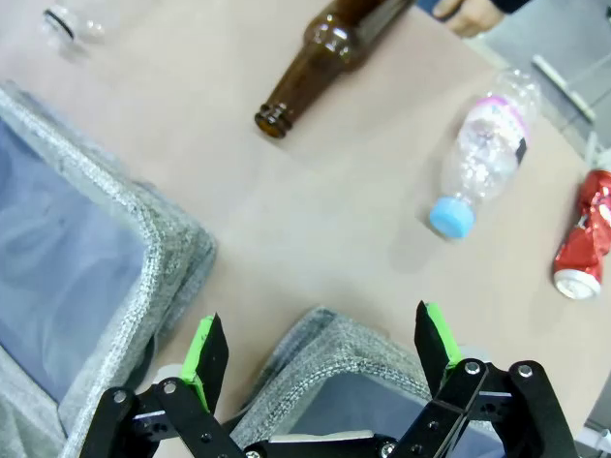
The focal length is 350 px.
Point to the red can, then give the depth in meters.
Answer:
(587, 240), 0.248 meters

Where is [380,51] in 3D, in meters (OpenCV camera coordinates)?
(0.065, -0.156, 0.278)

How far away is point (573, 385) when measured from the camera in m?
0.265

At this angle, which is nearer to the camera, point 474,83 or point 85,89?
point 85,89

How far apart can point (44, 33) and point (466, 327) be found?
0.486m

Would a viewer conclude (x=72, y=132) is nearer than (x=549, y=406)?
No

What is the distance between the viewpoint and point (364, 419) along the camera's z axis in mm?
237

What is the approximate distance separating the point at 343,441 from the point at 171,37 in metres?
0.310

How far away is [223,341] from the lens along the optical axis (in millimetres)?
142

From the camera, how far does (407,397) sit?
243 millimetres

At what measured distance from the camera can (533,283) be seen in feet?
0.887

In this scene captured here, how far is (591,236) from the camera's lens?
24.6 cm

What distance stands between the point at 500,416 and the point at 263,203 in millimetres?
202

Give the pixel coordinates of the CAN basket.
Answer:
[345,356]

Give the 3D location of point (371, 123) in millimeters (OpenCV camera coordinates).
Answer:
(52, -84, 268)

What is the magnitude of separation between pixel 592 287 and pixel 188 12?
43.7cm

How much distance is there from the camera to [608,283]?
0.940ft

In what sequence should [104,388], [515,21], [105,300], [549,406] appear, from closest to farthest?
[549,406] < [104,388] < [105,300] < [515,21]

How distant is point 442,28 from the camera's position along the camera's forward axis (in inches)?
11.53
